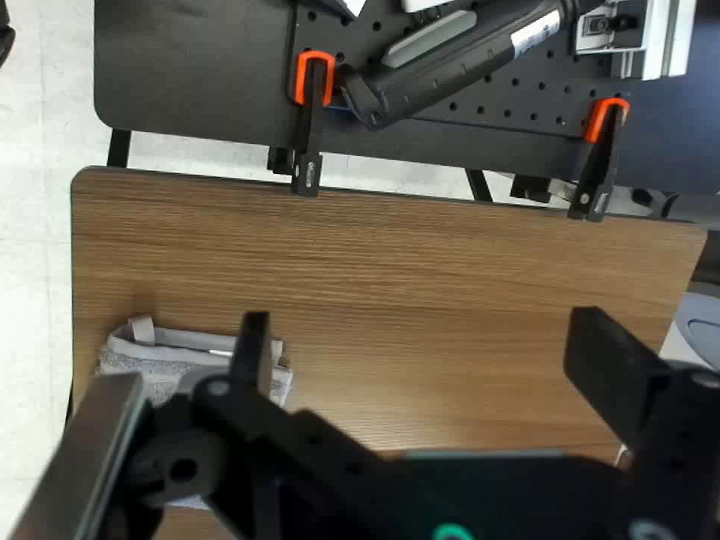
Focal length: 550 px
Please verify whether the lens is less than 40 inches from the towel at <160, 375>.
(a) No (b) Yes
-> b
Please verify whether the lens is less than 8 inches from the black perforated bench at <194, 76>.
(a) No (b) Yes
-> a
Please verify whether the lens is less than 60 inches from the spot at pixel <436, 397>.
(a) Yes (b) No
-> a
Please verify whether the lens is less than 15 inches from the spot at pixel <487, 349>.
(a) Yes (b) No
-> b
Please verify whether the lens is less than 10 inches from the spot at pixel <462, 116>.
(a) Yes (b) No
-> b
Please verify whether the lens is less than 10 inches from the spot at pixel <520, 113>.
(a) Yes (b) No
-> b
